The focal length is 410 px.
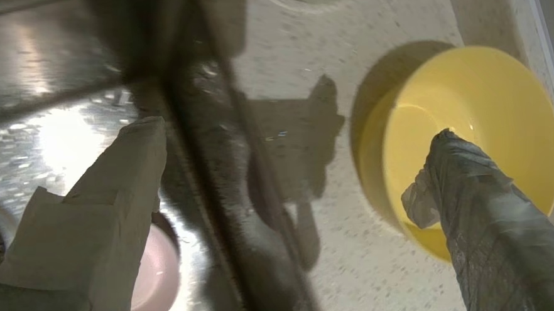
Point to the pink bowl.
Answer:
(159, 277)

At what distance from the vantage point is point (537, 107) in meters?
0.257

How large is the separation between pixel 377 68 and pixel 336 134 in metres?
0.053

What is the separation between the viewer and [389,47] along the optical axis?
0.886 ft

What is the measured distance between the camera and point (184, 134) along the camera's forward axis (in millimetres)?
428

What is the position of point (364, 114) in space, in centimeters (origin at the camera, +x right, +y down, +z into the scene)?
(5.6, -2.7, 26.5)

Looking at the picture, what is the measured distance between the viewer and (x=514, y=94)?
10.32 inches

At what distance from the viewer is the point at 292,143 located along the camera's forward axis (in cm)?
24.9

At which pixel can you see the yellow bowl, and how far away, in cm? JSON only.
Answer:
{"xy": [483, 117], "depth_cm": 28.2}

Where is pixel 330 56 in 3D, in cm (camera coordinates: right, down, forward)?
(3.3, -6.2, 25.6)

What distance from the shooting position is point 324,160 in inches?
10.05

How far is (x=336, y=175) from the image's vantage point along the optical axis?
25.8 centimetres

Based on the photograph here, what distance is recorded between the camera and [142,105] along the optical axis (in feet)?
1.407

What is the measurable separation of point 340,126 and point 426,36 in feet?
0.294

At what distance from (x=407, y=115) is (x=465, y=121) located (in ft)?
0.147

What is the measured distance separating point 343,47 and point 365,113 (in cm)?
4.4
